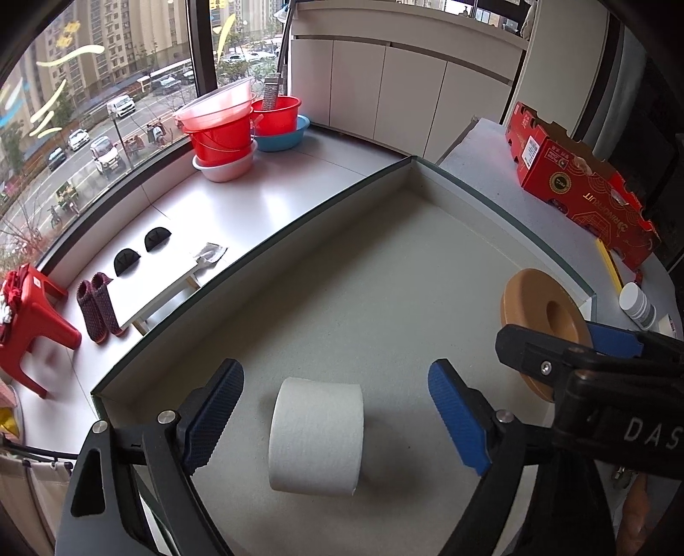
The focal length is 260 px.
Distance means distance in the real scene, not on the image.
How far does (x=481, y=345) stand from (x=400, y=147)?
4.284ft

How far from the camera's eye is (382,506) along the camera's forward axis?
9.7cm

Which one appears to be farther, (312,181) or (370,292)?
(312,181)

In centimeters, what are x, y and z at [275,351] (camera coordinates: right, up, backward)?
(-3.2, -3.2, -13.8)

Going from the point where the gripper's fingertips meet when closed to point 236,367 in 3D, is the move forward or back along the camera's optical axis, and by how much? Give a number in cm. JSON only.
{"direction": "back", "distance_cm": 2.8}

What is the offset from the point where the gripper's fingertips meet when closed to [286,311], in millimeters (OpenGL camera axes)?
(-28, 23, -21)

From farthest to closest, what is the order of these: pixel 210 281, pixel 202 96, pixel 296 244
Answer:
pixel 202 96 > pixel 296 244 > pixel 210 281

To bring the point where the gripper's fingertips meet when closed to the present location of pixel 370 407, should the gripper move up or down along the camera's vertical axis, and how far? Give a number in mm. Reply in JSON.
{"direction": "down", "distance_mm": 24}

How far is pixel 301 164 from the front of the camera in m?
1.19

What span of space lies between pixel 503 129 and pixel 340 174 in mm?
839

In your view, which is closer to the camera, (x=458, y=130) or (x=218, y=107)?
(x=218, y=107)

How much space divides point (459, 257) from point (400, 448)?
14.2 cm

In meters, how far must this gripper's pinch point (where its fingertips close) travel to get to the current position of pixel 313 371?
0.01

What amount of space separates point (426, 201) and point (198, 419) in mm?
231

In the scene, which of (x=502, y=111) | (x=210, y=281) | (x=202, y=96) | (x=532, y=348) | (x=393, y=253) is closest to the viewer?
(x=532, y=348)

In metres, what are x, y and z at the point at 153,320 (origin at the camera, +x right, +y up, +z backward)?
(-0.598, -0.092, -0.710)

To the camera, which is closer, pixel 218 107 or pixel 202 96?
pixel 218 107

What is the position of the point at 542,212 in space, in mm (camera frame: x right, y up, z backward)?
(266, 102, -249)

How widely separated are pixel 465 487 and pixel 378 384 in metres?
0.08

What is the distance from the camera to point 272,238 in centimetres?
14.0

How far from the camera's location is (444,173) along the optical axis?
0.638 ft

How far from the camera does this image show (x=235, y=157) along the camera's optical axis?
1.02 meters

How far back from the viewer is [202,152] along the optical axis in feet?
3.11

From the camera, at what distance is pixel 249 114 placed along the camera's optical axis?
0.92 m

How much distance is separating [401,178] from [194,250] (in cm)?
88.6

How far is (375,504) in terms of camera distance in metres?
0.10

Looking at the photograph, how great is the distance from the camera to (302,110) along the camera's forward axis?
4.276 feet
